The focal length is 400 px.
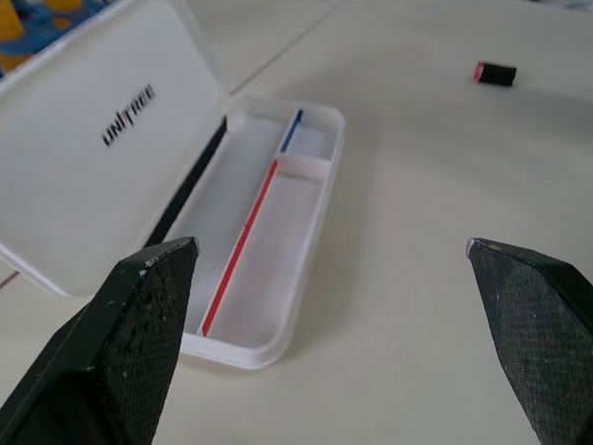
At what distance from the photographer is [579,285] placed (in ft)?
0.23

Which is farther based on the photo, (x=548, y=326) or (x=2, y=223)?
(x=2, y=223)

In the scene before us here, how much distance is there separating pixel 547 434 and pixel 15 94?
18.7 centimetres

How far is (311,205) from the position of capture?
0.762 ft

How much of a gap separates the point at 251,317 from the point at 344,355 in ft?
0.15

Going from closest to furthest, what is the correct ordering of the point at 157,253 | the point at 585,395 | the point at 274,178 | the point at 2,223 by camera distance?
the point at 585,395, the point at 157,253, the point at 2,223, the point at 274,178

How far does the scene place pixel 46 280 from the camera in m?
0.15

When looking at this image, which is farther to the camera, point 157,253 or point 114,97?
point 114,97

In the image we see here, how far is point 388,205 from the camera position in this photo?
0.774 ft

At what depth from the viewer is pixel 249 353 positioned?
0.557 feet

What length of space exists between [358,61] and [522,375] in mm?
336

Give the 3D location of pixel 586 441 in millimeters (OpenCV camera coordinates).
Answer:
(45, 34, 60)

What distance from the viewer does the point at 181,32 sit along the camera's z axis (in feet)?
0.78

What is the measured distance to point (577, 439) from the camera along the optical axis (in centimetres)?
6.2

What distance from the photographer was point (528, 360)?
0.248 feet

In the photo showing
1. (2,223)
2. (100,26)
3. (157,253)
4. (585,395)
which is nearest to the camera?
(585,395)

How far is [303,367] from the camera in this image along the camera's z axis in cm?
17.2

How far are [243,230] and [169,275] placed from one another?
0.434 feet

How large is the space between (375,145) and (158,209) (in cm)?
15.0

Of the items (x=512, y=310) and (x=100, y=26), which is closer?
(x=512, y=310)

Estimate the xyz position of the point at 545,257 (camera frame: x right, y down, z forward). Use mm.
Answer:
(51, 7, 80)

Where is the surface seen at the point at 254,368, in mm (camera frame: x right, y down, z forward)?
(-18, 63, 170)

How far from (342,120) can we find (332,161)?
46mm
